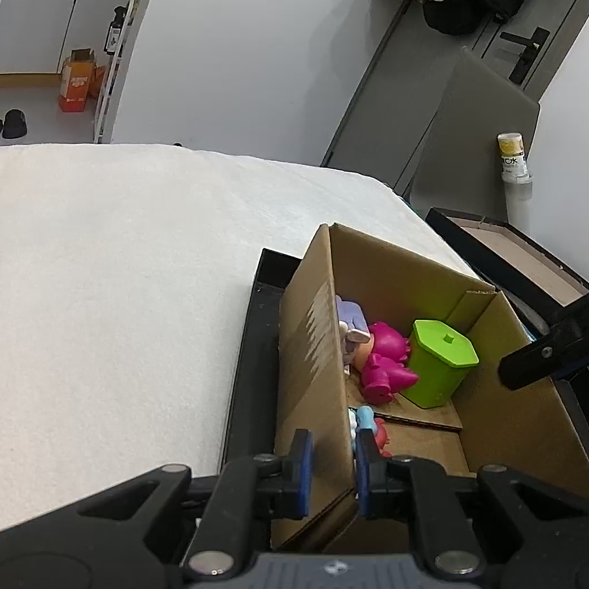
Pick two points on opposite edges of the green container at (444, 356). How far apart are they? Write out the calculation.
True span ≈ 4.5 cm
Edge pixels: (408, 360), (469, 370)
Span in pixels = √((469 − 408)² + (370 − 360)²) = 62 px
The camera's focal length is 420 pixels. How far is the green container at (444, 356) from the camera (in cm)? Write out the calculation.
Depth = focal length × true span ÷ span in pixels = 420 × 4.5 ÷ 62 = 30.5 cm
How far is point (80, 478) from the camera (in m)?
0.185
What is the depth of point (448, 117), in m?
0.790
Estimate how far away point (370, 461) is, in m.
0.118
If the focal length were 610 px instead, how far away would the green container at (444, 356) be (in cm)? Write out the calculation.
Depth = focal length × true span ÷ span in pixels = 610 × 4.5 ÷ 62 = 44.3 cm
